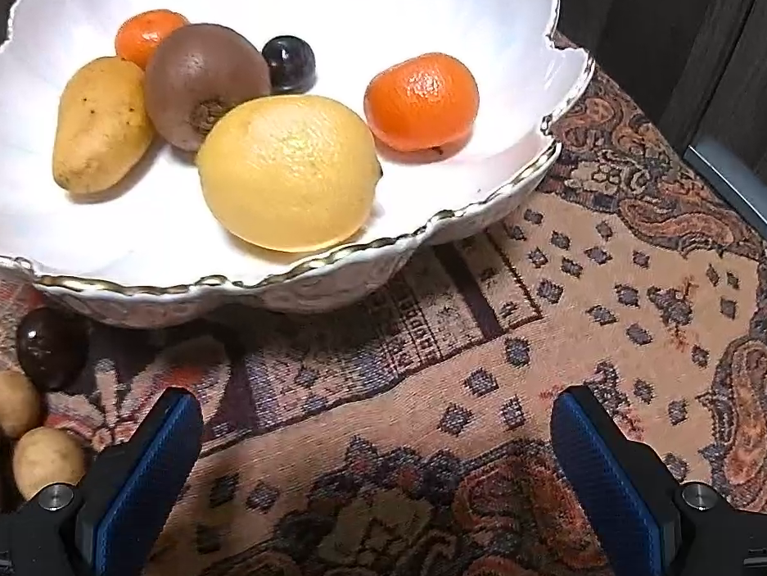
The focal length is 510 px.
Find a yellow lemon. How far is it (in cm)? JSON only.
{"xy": [288, 166], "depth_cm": 14.6}
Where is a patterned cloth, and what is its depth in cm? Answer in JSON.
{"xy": [379, 566], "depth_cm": 12.3}
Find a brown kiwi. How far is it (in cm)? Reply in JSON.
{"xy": [202, 70], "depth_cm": 18.1}
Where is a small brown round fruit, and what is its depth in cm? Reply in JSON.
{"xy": [47, 455], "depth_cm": 11.9}
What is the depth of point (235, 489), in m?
0.14
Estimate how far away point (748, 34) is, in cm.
26.2
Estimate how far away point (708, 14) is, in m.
0.28
